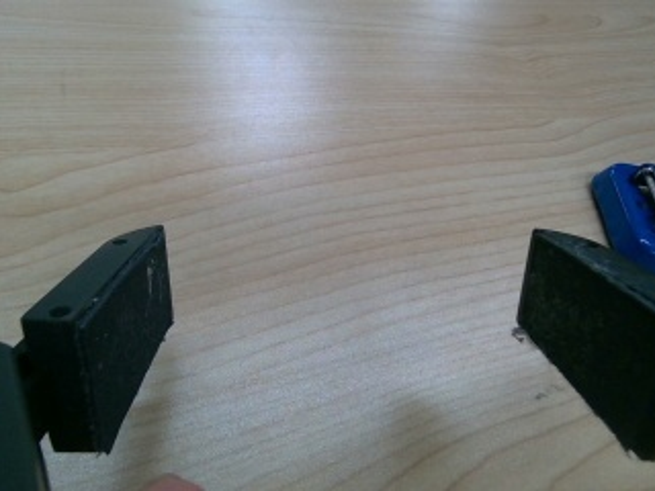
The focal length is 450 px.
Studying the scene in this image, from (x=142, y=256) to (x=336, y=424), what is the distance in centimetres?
6.2

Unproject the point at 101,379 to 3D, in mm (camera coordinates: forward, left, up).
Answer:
(64, 33, -20)

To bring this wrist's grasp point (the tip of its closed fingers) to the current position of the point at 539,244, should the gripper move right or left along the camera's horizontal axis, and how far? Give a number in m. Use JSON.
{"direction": "right", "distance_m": 0.040}

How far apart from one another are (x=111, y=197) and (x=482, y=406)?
123 millimetres

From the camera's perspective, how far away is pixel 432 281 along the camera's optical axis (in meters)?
0.141

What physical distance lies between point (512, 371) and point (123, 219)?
121 mm

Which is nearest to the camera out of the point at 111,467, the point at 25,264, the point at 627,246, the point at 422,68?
the point at 111,467

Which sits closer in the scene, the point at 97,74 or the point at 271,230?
the point at 271,230

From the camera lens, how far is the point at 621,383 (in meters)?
0.073

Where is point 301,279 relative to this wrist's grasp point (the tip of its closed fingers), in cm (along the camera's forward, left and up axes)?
(1.7, 1.0, -0.2)

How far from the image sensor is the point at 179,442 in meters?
0.098

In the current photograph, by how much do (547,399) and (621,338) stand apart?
6.0 cm

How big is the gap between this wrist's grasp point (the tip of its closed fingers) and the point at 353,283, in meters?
0.021

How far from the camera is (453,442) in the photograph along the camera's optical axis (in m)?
0.112

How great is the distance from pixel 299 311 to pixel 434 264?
0.158ft

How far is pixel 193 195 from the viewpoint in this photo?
0.464 feet

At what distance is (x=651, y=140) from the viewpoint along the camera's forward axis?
8.52 inches

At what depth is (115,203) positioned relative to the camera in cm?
13.3

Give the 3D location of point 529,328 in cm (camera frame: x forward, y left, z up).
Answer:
(9.8, -4.3, -1.8)

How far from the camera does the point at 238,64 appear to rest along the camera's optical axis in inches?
7.44

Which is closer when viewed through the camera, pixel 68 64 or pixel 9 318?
pixel 9 318

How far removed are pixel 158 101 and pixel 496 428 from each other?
0.156 meters

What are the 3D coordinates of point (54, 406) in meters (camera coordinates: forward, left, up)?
(0.061, 0.039, -0.023)

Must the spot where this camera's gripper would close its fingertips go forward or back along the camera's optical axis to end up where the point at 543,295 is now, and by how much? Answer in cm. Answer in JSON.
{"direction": "back", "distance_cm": 2.2}

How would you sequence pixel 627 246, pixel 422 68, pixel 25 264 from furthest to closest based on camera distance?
1. pixel 422 68
2. pixel 627 246
3. pixel 25 264

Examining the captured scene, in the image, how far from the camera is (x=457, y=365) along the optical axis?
0.410ft
